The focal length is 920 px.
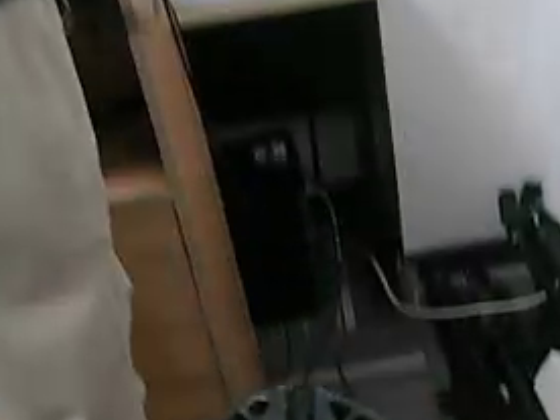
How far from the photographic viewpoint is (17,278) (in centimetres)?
70.7

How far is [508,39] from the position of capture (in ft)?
3.695

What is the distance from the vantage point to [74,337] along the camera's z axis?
751 mm

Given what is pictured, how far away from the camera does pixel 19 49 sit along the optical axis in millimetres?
644

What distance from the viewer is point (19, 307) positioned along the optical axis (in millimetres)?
723

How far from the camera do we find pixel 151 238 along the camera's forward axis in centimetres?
111.4

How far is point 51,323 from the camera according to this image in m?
0.739

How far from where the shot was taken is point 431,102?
1.272m
